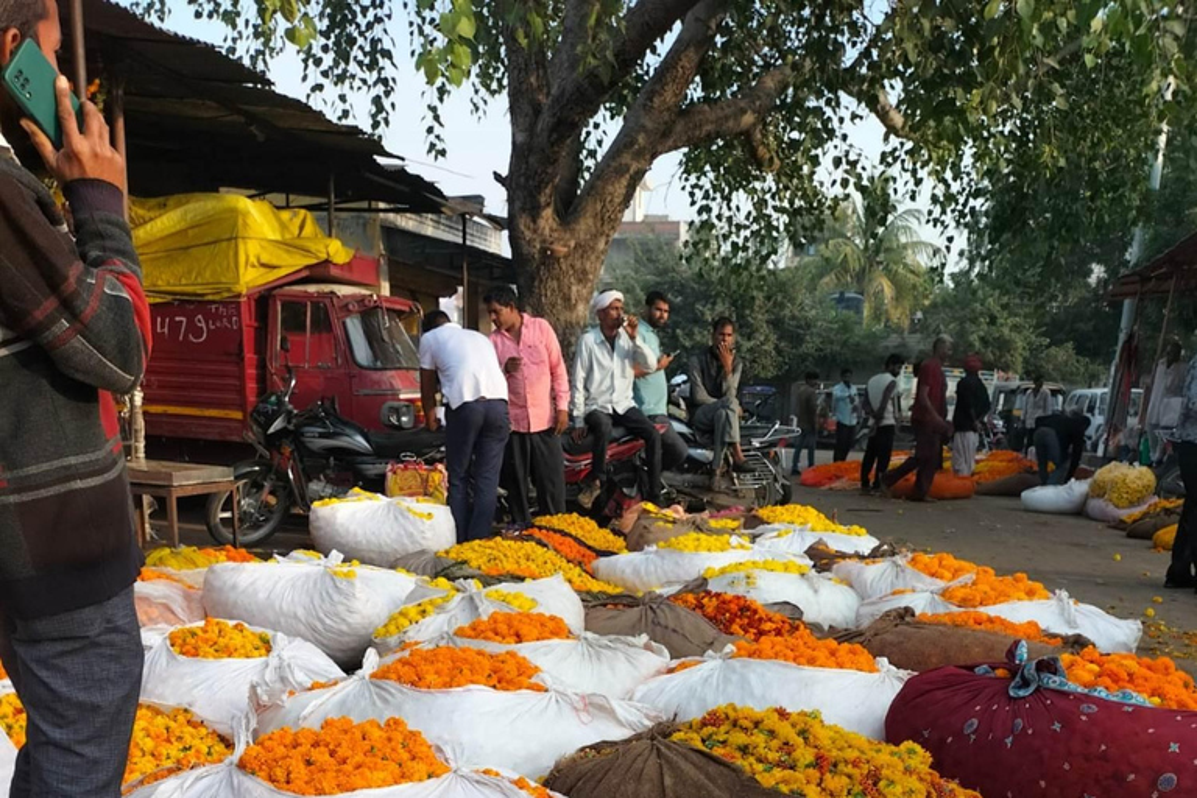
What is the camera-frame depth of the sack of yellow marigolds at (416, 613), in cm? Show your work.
Opposite edges: (376, 641), (448, 580)
Physical span across the view ≈ 36.0 cm
Apparent span = √((448 - 376)² + (641 - 580)²) = 94 px
Focal length ≈ 1020 px
Distance = focal length · physical span / apparent span = 1020 · 36.0 / 94 = 390.6 cm
